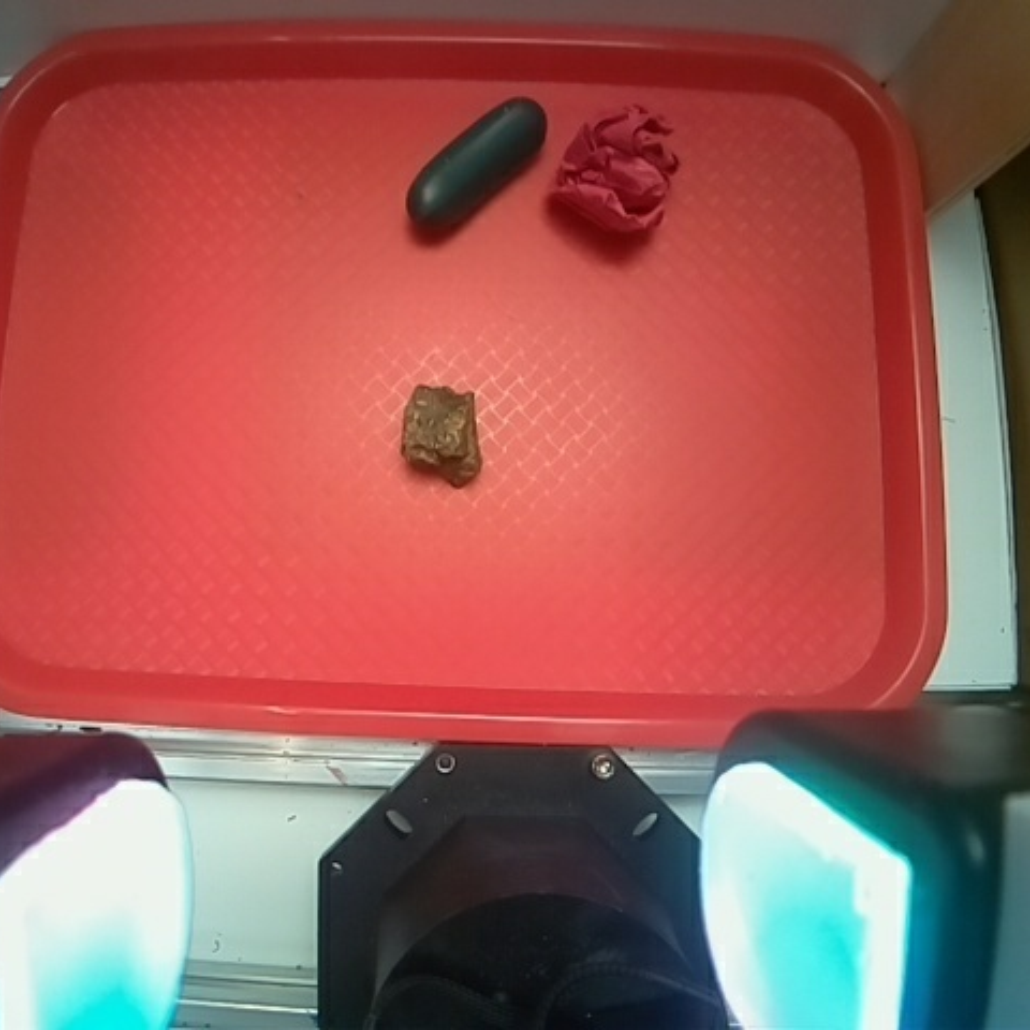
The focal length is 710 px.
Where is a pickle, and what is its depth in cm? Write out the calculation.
Location: (477, 162)
Endpoints: (413, 222), (541, 107)
Size in the image = sqrt((541 - 413)**2 + (222 - 107)**2) = 172 px
Real size ~ 7.4 cm
Distance from the camera = focal length * real size / size in the image = 710 * 7.4 / 172 = 30.5 cm
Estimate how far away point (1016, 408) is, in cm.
29.7
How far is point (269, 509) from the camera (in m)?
0.300
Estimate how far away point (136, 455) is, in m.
0.303
